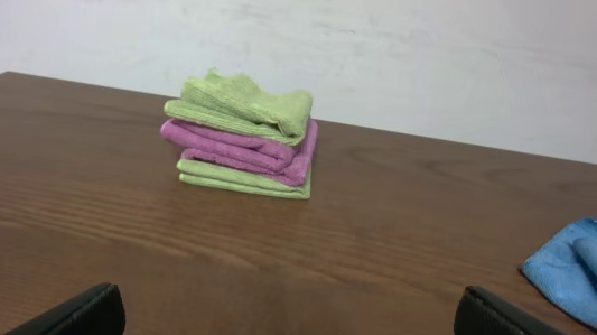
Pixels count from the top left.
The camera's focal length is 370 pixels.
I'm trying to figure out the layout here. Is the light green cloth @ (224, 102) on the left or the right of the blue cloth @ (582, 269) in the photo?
left
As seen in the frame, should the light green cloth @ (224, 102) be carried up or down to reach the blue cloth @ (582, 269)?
down
